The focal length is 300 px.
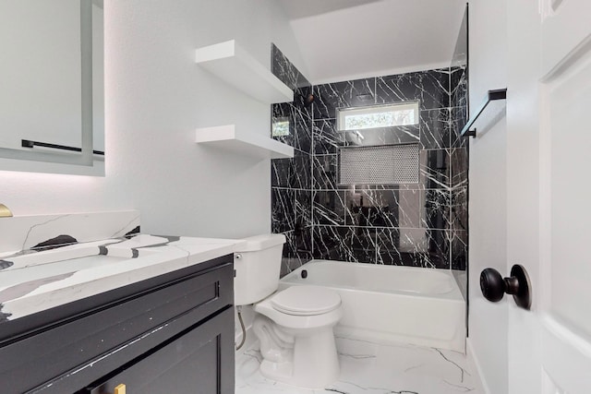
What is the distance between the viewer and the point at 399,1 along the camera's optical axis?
95.9 inches

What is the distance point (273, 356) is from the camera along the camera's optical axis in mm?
1911

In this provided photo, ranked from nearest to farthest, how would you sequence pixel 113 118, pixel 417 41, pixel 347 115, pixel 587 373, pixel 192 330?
1. pixel 587 373
2. pixel 192 330
3. pixel 113 118
4. pixel 417 41
5. pixel 347 115

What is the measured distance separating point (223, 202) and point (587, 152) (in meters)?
1.71

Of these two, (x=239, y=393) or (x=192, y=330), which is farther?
(x=239, y=393)

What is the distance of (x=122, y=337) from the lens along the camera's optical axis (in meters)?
0.66

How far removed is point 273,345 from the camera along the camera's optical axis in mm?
1957

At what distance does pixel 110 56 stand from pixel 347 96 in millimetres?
2416

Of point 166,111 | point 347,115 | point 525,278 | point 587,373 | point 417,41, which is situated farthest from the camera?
point 347,115

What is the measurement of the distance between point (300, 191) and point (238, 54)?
5.40 feet

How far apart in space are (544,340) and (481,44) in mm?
1710

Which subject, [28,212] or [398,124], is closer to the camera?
[28,212]

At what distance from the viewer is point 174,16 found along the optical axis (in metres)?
1.51

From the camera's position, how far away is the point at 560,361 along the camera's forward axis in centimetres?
43

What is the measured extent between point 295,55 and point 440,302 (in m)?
2.41

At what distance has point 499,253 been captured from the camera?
1.27 metres

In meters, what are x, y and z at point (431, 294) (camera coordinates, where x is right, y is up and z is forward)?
(0.97, -0.70, 2.18)

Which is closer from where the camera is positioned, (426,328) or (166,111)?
(166,111)

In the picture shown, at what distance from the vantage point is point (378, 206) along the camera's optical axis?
3088 millimetres

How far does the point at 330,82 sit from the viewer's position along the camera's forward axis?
3.26 m

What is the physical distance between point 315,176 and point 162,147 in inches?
80.7

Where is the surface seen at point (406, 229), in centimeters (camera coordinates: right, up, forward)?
(109, -32, 300)

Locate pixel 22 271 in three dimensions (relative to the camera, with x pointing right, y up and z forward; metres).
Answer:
(-0.68, -0.19, 0.76)
